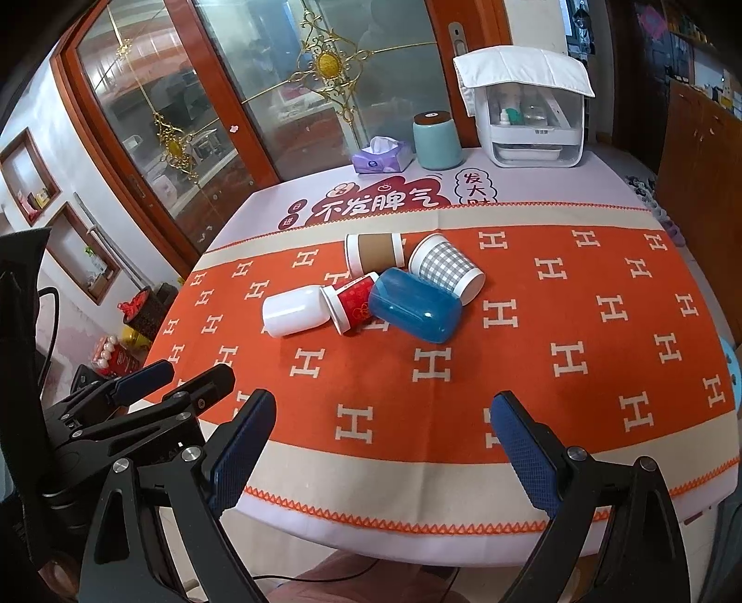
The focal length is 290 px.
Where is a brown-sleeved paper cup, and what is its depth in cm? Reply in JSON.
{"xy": [367, 252], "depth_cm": 41.7}
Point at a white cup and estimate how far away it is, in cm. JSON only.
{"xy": [295, 311], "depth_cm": 39.4}
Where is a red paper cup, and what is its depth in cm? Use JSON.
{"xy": [346, 300], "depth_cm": 36.4}
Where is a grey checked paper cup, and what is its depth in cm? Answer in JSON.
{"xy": [436, 260], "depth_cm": 36.2}
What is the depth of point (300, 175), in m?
0.87
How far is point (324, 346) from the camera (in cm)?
40.4
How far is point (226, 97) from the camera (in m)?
0.58
